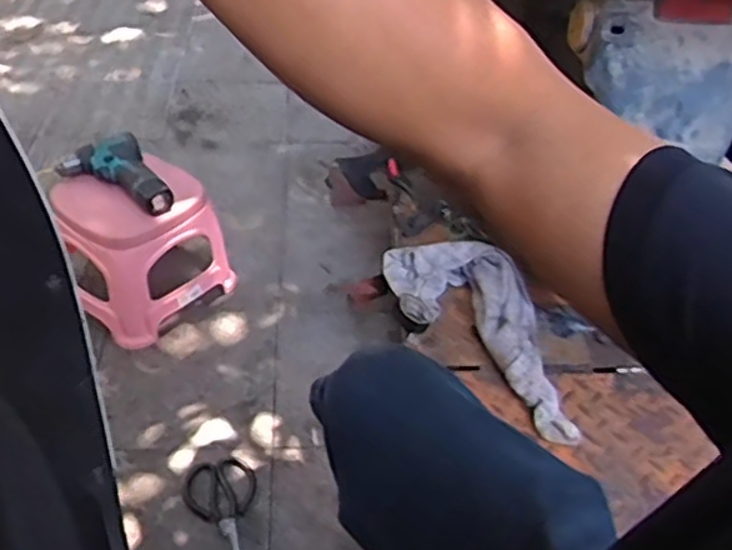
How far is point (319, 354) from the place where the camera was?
128.8 cm

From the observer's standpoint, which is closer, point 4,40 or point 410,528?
point 410,528

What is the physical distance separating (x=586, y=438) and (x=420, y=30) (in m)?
0.842

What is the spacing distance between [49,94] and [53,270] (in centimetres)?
146.2

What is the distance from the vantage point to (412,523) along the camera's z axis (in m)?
0.609

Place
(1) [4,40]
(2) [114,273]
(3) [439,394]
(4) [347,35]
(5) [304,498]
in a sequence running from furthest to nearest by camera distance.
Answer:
(1) [4,40] → (2) [114,273] → (5) [304,498] → (3) [439,394] → (4) [347,35]

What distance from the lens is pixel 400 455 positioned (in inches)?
24.45

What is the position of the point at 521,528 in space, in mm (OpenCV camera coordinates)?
(123, 201, 590)

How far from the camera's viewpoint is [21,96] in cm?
181.5

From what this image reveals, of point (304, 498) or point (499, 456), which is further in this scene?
point (304, 498)

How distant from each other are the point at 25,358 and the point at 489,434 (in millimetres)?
376

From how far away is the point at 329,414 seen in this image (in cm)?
65.5

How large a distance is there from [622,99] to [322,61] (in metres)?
0.596

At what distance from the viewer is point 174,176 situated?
4.117 feet

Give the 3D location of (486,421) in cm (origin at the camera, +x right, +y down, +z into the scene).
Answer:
(10.2, 12.4, 63.1)

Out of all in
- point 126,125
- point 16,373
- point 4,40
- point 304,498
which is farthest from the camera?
point 4,40

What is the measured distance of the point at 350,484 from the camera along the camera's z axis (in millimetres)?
638

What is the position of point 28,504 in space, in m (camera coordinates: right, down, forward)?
(-0.158, 0.107, 0.347)

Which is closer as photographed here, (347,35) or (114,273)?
(347,35)

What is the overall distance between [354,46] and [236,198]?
4.445ft

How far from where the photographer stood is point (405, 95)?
33.3cm

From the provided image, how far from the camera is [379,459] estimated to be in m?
0.626

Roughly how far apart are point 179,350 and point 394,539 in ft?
2.412
